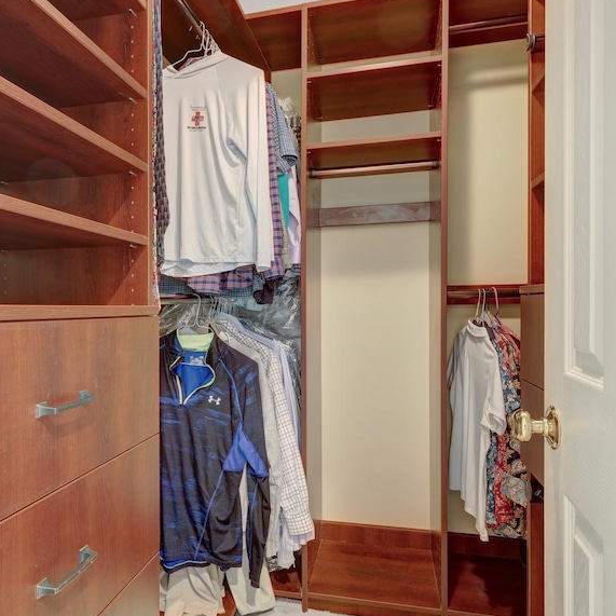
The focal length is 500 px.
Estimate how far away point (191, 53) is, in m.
1.974
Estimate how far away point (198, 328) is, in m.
2.025
